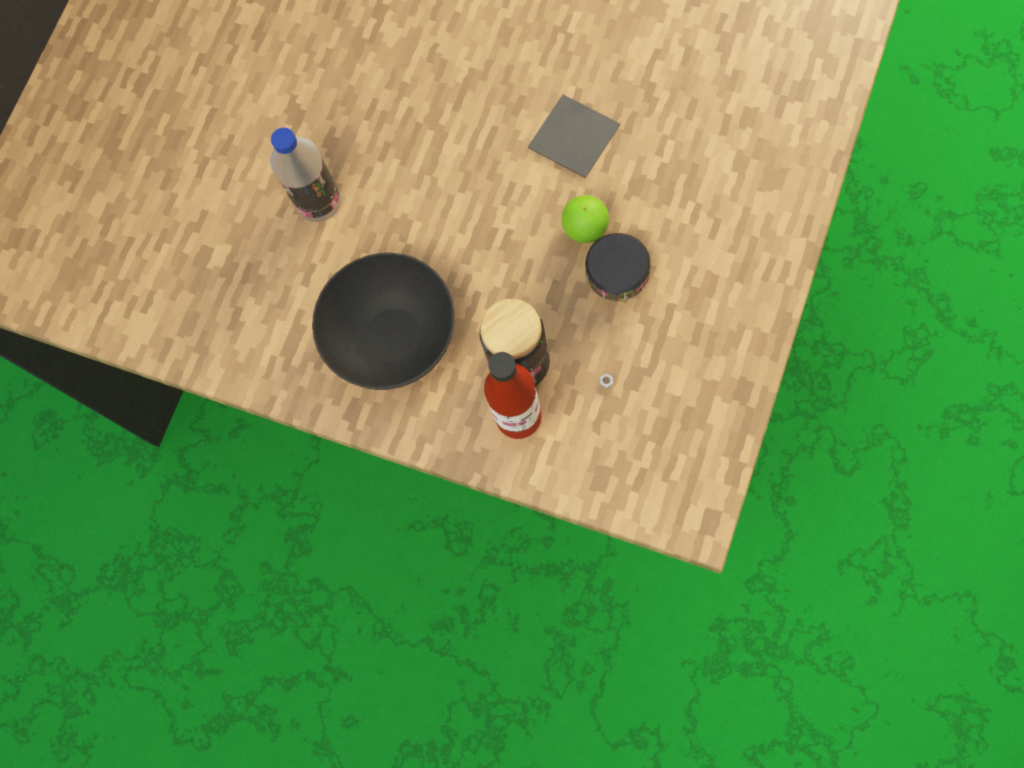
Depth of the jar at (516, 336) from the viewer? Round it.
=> Approximately 1.4 metres
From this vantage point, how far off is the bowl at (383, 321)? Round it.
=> Approximately 1.5 metres
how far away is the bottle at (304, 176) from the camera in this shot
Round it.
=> Approximately 1.5 metres
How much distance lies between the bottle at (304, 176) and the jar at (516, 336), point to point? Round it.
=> Approximately 0.4 metres
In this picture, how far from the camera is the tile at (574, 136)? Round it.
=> Approximately 1.6 metres
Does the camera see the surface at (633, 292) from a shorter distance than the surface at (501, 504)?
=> Yes
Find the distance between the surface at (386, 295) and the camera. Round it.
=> Approximately 1.6 metres
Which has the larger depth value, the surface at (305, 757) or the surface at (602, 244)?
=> The surface at (305, 757)
